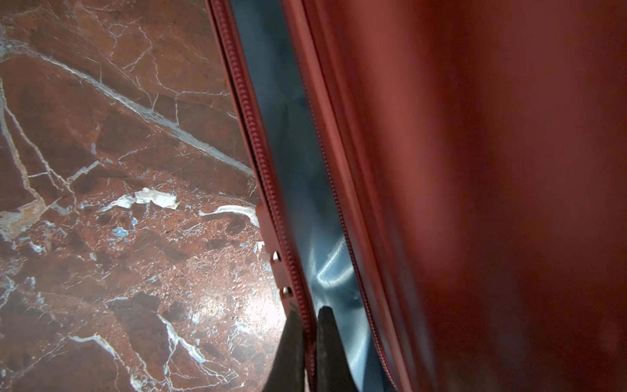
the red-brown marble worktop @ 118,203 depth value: 0.176 m
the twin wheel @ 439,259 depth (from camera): Can't see any twin wheel
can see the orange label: No
